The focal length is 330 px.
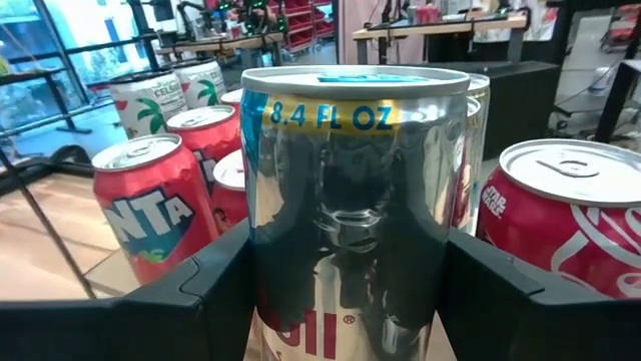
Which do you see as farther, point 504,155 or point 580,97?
point 580,97

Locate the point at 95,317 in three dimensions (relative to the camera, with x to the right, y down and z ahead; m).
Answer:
(-0.023, 0.015, 0.034)

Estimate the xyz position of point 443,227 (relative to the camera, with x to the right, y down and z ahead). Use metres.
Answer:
(0.029, 0.011, 0.075)

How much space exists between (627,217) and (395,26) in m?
2.613

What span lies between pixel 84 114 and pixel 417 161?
524.5 cm

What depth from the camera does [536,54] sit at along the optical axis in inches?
111.21

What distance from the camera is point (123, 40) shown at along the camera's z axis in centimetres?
399.4

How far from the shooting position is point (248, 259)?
0.267 feet

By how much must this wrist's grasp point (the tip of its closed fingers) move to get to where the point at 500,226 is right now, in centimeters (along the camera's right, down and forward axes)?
(6.4, 0.1, 2.3)

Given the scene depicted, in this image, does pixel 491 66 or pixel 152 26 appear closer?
pixel 491 66

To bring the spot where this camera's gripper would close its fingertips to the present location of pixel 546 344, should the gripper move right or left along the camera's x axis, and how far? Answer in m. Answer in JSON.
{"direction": "right", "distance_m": 0.028}

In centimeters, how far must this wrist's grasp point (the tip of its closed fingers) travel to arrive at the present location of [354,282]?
3.9

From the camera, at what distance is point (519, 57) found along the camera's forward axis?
89.48 inches

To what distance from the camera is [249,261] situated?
0.082 meters

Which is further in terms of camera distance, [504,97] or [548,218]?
[504,97]

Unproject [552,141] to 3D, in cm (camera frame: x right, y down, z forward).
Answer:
(11.0, -1.7, 15.1)

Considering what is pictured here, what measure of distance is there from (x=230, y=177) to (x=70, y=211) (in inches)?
19.08

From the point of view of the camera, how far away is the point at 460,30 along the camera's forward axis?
224.6cm

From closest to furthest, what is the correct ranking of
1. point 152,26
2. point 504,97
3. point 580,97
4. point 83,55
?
point 504,97 → point 580,97 → point 152,26 → point 83,55

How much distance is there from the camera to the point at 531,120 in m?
2.133

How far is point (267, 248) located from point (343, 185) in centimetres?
2.5

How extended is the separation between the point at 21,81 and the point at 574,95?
548.7 cm

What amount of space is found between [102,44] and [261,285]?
4.972 meters

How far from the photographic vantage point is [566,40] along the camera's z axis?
2.485 meters

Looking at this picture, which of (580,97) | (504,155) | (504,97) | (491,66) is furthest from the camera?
(580,97)

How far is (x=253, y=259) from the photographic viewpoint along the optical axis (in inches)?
3.29

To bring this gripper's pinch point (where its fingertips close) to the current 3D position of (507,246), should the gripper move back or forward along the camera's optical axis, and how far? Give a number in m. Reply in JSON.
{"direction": "forward", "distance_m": 0.021}
